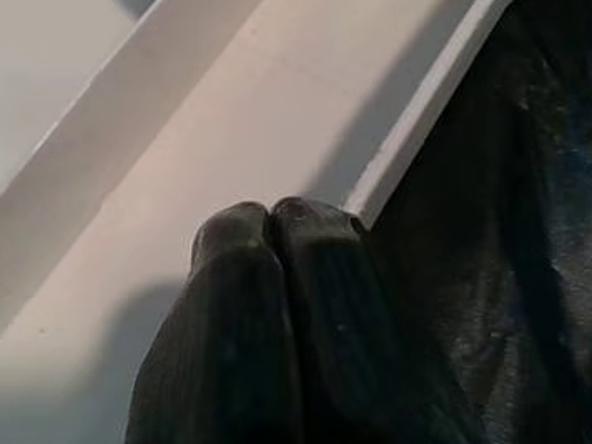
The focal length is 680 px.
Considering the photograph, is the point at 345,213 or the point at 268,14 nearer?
the point at 345,213

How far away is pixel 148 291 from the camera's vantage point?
13.0 cm

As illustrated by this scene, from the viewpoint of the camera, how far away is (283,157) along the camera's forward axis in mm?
146

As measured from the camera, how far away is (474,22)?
0.150 m

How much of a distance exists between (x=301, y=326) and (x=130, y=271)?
75 millimetres

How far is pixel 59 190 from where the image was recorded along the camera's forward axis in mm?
135

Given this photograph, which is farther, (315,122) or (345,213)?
(315,122)

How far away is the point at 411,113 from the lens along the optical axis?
134 mm

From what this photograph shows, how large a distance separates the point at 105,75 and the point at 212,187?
3.3cm

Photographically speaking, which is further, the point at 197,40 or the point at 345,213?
the point at 197,40

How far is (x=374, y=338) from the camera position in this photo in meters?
0.065

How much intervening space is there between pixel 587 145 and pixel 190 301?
0.113 meters

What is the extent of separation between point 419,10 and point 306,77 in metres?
0.034

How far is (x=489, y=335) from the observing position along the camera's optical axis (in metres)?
0.133

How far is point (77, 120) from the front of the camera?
0.135 m

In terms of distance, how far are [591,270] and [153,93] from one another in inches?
3.90

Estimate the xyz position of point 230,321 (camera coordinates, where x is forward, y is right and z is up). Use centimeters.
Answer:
(6.6, -0.6, -1.0)

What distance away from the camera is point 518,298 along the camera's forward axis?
13.7cm

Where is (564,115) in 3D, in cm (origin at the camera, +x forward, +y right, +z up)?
(15.6, 5.9, 2.4)

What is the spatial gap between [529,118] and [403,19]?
0.125 feet

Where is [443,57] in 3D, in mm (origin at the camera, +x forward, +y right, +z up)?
(143, 30, 34)
